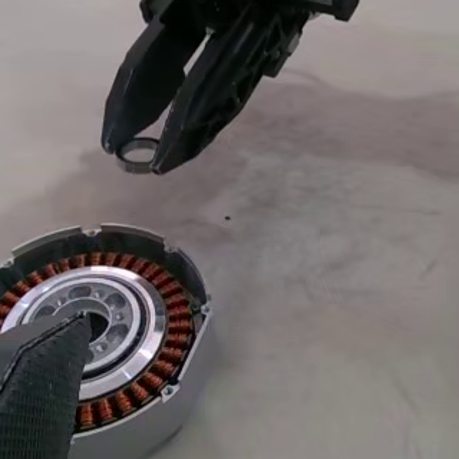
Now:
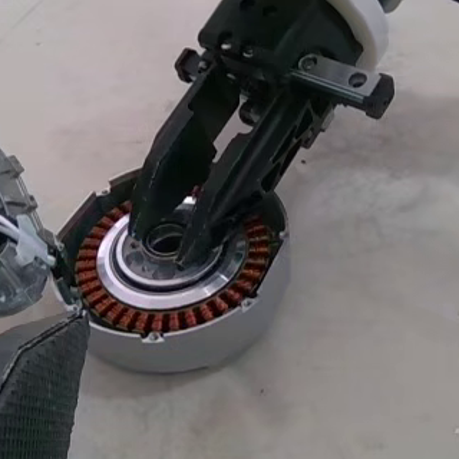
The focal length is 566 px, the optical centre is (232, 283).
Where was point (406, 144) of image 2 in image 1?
[332, 196]
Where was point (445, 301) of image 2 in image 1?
[381, 369]
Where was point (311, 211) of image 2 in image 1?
[237, 273]
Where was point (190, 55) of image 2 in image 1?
moved
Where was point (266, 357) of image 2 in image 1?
[193, 445]
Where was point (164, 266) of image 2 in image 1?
hidden
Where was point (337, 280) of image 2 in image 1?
[267, 350]
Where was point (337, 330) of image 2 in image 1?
[270, 408]
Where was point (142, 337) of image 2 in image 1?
hidden
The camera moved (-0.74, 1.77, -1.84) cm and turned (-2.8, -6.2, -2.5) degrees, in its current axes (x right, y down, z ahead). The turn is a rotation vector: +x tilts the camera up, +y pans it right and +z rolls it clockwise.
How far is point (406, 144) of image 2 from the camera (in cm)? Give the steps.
Same point in image 1: (332, 196)
Lens distortion: small
Without the rotation = (332, 196) rotated by (2.8, 6.2, 2.5) degrees = (402, 171)
Parallax in y = 171 - 144 = 27 px
Pixels from centre = 171 - 283 = -112 px
Depth = (focal length * move down - pixels from centre * move ahead) / parallax = (566 * 1.77 - (-112) * (-1.84)) / 27 = (1001.82 - 206.08) / 27 = 795.74 / 27 = 29.5 cm
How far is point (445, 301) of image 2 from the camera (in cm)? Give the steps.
Same point in image 1: (381, 369)
Lens distortion: small
Without the rotation = (381, 369) rotated by (2.8, 6.2, 2.5) degrees = (444, 351)
Parallax in y = 351 - 301 = 50 px
Pixels from centre = 351 - 283 = 68 px
Depth = (focal length * move down - pixels from centre * move ahead) / parallax = (566 * 1.77 - 68 * (-1.84)) / 50 = (1001.82 - (-125.12)) / 50 = 1126.94 / 50 = 22.5 cm
